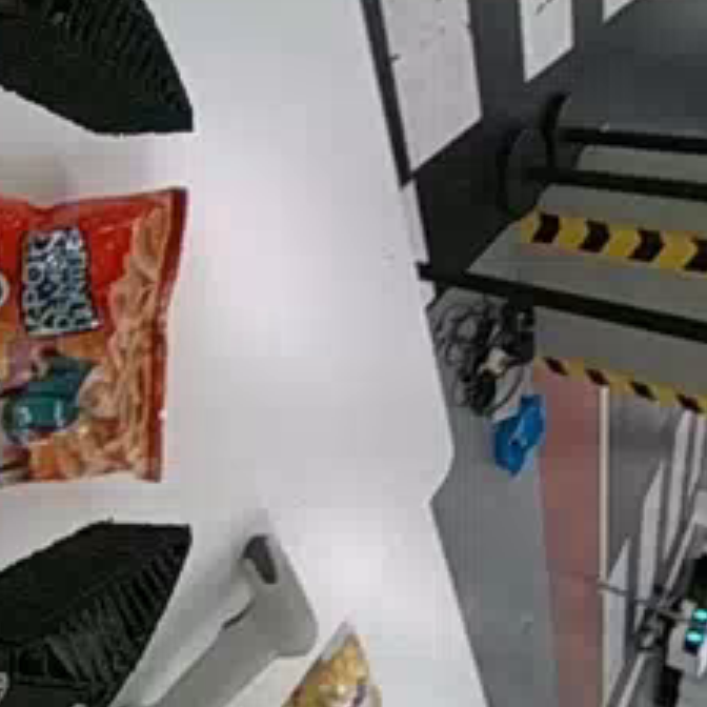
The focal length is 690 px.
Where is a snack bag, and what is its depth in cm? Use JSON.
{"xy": [20, 288], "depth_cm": 30.6}
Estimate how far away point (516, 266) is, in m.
2.64
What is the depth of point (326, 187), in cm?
53.2
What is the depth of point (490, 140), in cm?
227.0
